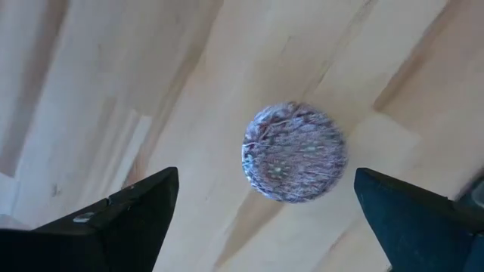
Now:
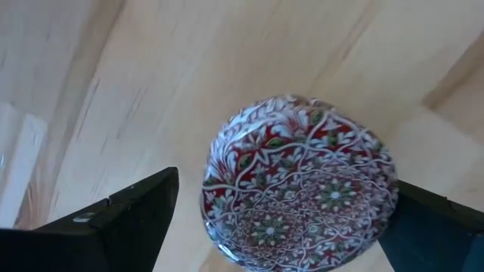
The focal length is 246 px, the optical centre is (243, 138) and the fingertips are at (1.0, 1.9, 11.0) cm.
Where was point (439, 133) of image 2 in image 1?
[386, 127]
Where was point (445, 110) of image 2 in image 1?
[389, 111]
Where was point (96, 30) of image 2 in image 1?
[183, 72]
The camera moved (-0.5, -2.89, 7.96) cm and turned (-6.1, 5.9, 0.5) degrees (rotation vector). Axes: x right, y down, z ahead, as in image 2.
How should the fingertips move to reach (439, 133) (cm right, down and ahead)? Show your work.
Same point in image 1: (386, 127)
Lens distortion: small
Corrected for the turn = (386, 127) rotated by (6.1, -5.9, -0.5) degrees = (355, 101)
Parallax in x = 355 - 439 = -84 px
Pixels from centre = 355 - 243 = 112 px
Depth = (focal length × move right - pixels from centre × move ahead) / parallax = (246 × (-0.5) - 112 × 7.96) / (-84) = (-123 - 891.52) / (-84) = -1014.52 / (-84) = 12.1 cm
Right of the camera = (x - centre x) × depth / focal length = (439 - 243) × 12.1 / 246 = 9.6 cm
Down from the camera = (y - centre y) × depth / focal length = (133 - 138) × 12.1 / 246 = -0.2 cm
Offset = (right, down, depth) - fingertips = (9.6, -0.2, 12.1) - (1.0, 1.9, 11.0) = (8.6, -2.1, 1.1) cm
Is that point where the fingertips would close? no
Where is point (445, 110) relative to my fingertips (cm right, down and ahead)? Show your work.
Same point in image 1: (389, 111)
Lens distortion: small
Corrected for the turn = (389, 111) rotated by (6.1, -5.9, -0.5) degrees = (358, 85)
Parallax in x = 358 - 445 = -87 px
Pixels from centre = 358 - 243 = 115 px
Depth = (focal length × move right - pixels from centre × move ahead) / parallax = (246 × (-0.5) - 115 × 7.96) / (-87) = (-123 - 915.4) / (-87) = -1038.4 / (-87) = 11.9 cm
Right of the camera = (x - centre x) × depth / focal length = (445 - 243) × 11.9 / 246 = 9.8 cm
Down from the camera = (y - centre y) × depth / focal length = (110 - 138) × 11.9 / 246 = -1.4 cm
Offset = (right, down, depth) - fingertips = (9.8, -1.4, 11.9) - (1.0, 1.9, 11.0) = (8.8, -3.3, 0.9) cm
Is that point where the fingertips would close? no
